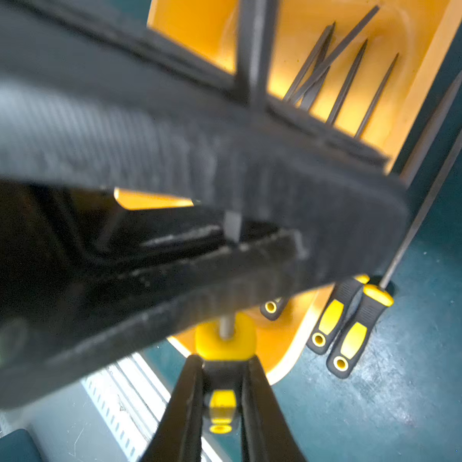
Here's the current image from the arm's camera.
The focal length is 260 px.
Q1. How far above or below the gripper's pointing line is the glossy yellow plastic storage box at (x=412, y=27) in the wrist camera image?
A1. 119 mm up

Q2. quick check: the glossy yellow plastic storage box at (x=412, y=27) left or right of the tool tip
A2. Right

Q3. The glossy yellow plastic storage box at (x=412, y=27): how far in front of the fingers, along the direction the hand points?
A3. Approx. 123 mm

